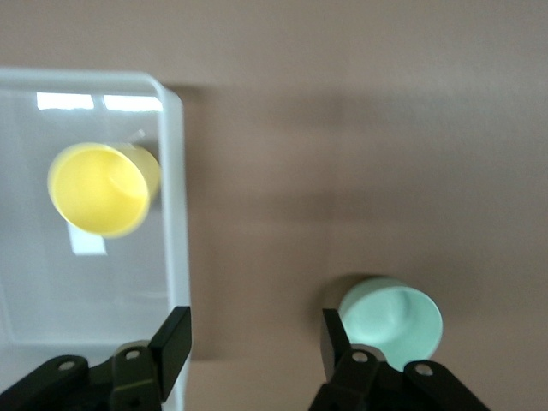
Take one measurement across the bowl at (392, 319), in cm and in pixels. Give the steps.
True size ≈ 11.7 cm
Edges: (346, 294), (437, 347)
Apparent size = √((437 − 346)² + (347 − 294)²) = 105 px
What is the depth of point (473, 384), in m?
0.459
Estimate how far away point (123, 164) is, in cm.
33.4
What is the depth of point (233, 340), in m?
0.417
